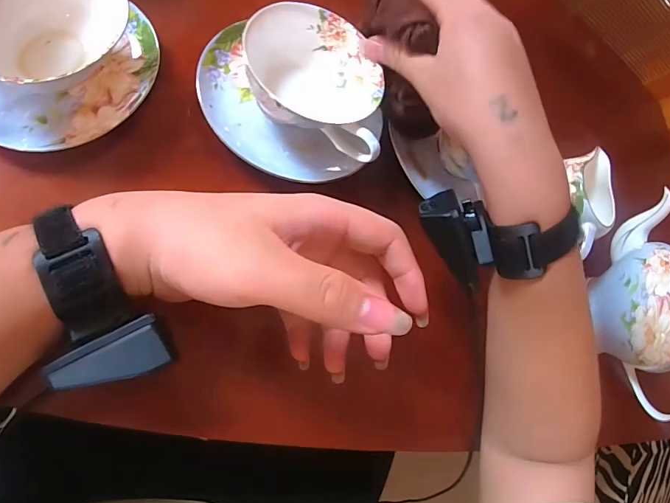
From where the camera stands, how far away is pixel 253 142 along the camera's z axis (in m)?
0.316

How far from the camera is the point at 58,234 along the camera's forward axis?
0.182 metres

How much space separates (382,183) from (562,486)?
283 millimetres

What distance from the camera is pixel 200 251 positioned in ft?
0.624

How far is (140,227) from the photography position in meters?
0.190

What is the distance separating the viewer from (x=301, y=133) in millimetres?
333

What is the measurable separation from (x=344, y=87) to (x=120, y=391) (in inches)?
10.95

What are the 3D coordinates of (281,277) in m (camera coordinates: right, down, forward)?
(-0.022, 0.011, 0.187)

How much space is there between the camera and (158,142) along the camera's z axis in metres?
0.299

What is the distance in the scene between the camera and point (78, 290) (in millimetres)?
182

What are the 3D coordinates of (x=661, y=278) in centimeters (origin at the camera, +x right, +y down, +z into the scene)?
(32.4, 1.3, 36.0)

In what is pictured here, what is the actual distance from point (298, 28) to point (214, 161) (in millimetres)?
121

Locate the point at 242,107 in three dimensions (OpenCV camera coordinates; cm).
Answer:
(-6.5, -10.9, 32.3)

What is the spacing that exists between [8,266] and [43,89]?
0.517 feet

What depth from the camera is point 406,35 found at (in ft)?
0.890

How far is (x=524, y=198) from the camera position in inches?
9.52

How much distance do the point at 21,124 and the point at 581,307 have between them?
1.301ft
